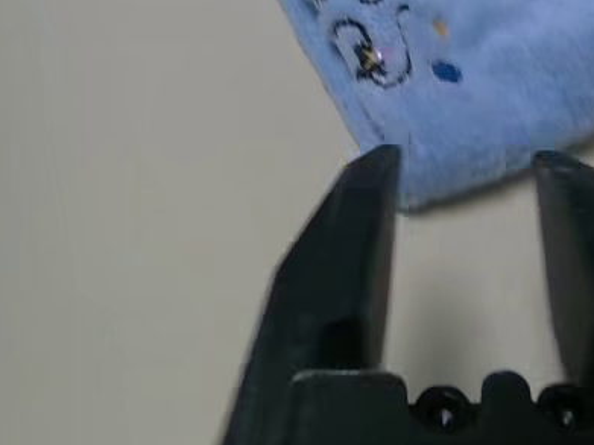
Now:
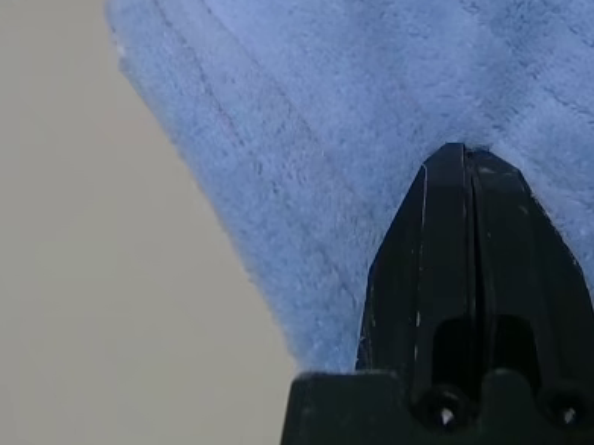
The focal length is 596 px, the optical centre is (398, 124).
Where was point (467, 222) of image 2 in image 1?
on the gripper
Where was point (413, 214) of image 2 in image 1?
on the gripper
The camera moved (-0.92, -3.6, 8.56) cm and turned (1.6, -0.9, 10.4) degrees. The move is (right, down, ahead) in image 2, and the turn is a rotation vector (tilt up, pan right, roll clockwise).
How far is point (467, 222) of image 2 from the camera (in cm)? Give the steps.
Same point in image 1: it moves with the camera, so can't triangulate
Estimated depth ≈ 10.1 cm
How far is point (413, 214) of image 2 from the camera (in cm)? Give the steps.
Same point in image 1: it moves with the camera, so can't triangulate
Estimated depth ≈ 10.6 cm
